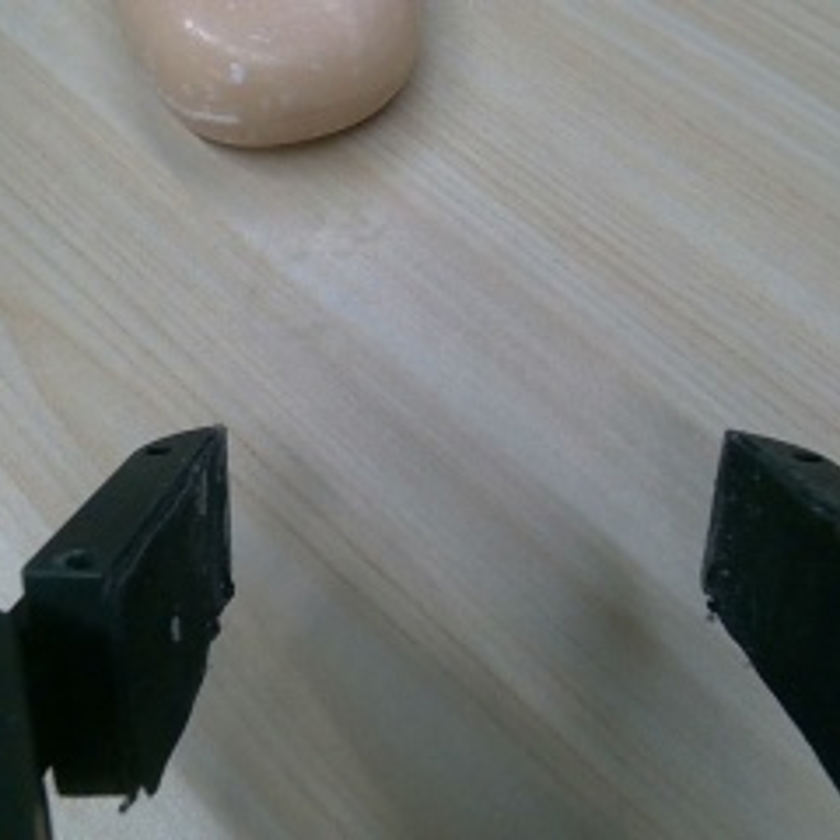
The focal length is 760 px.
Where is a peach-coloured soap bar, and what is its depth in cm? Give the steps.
Pixel: (274, 71)
Edge pixels: (152, 73), (407, 73)
Apparent span = 407 − 152 = 255 px
Physical span ≈ 4.6 cm
Distance from the camera = focal length × physical span ÷ apparent span = 760 × 4.6 ÷ 255 = 13.7 cm
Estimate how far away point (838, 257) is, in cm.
14.3
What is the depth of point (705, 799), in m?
0.112
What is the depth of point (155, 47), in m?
0.133
